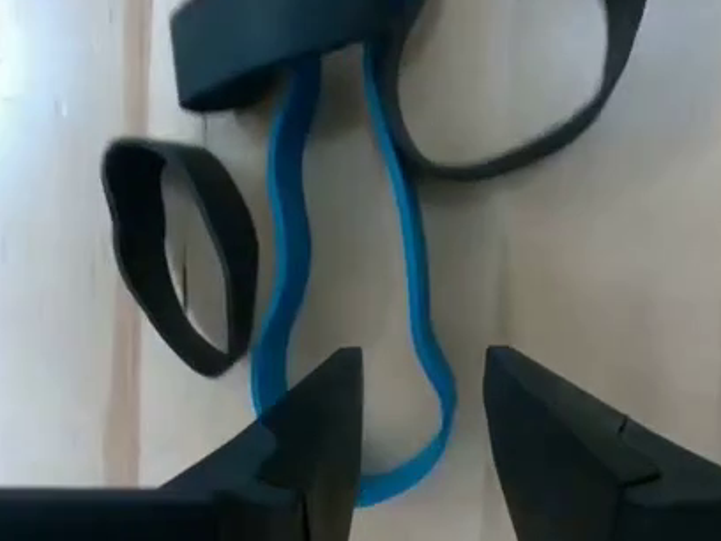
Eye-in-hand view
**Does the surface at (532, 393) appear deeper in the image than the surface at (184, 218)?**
No

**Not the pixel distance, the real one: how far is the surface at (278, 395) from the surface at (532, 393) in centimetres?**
6.7 cm

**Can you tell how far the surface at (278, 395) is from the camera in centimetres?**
13.2 cm

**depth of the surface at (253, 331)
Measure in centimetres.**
13.5 cm

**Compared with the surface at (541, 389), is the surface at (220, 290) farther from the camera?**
Yes

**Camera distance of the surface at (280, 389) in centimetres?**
13.3 cm

